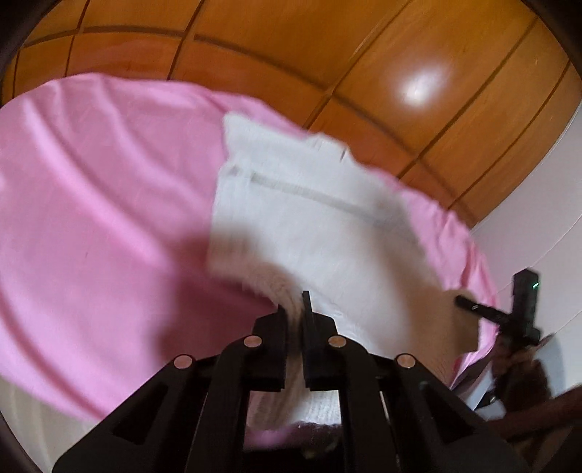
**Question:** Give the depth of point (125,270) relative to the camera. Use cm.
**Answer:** About 15.4 centimetres.

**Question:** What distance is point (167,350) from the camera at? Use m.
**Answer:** About 0.141 metres.

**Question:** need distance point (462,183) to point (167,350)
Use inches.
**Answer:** About 44.8 inches.

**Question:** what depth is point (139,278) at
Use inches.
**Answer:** About 6.3 inches.

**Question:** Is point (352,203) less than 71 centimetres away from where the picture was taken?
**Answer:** Yep.

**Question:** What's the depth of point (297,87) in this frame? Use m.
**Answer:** About 0.473 metres.

